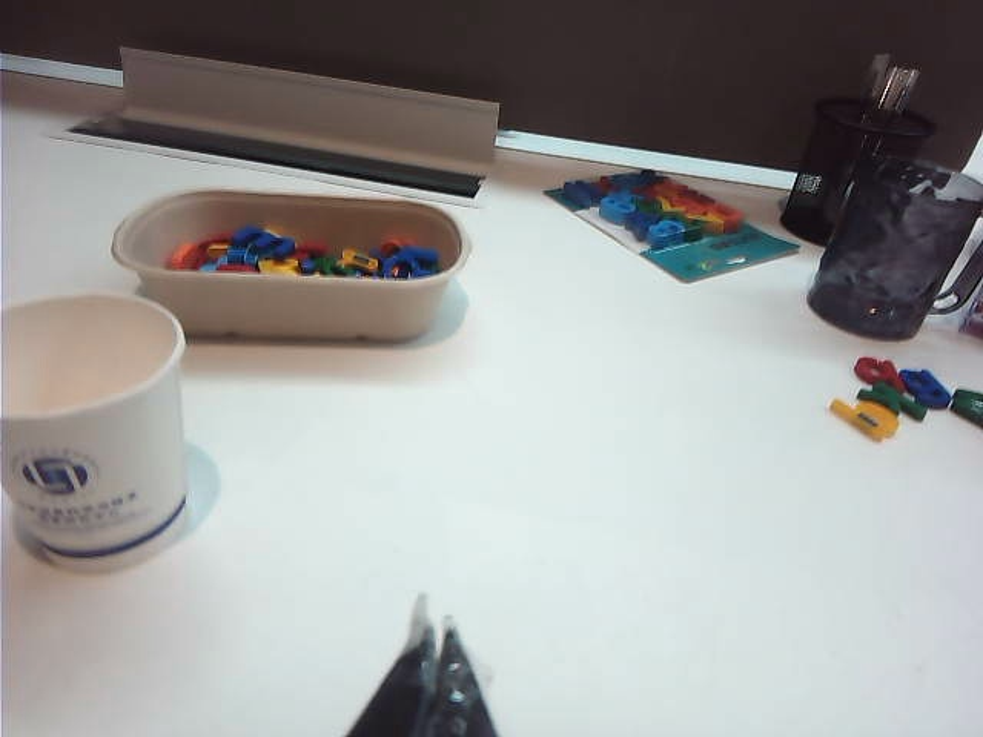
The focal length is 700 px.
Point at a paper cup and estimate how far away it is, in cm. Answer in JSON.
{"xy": [94, 438], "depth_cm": 21.7}
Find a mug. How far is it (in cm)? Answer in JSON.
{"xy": [910, 215], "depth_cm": 41.2}
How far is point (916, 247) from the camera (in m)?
0.421
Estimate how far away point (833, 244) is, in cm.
46.5
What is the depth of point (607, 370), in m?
0.400
